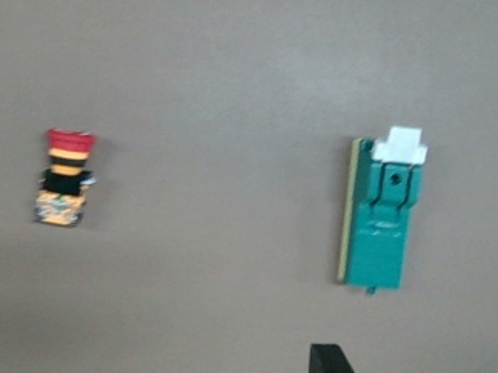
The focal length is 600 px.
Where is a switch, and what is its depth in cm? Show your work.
Position in the image: (381, 214)
Edges: (364, 291), (393, 126)
Apparent size = √((393 − 364)² + (291 − 126)²) = 168 px
Actual size ≈ 13.6 cm
Distance from the camera = focal length × actual size / apparent size = 600 × 13.6 / 168 = 48.6 cm
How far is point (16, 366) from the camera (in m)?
0.499
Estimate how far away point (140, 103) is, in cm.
49.5
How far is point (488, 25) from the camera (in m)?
0.502
